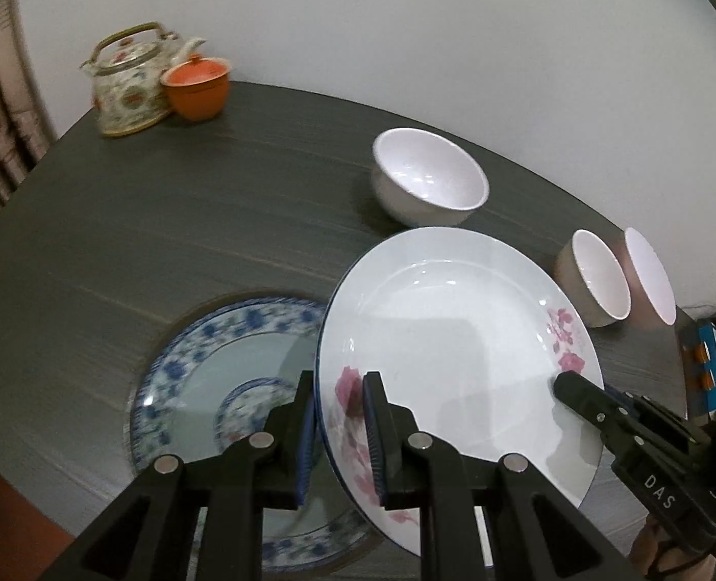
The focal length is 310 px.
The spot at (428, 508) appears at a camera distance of 5.4 cm.
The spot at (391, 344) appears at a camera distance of 13.8 cm.
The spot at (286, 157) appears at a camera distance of 31.7 cm.
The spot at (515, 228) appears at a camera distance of 34.9 cm.
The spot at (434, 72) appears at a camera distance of 34.7 cm.
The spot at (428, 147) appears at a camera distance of 29.8 cm.
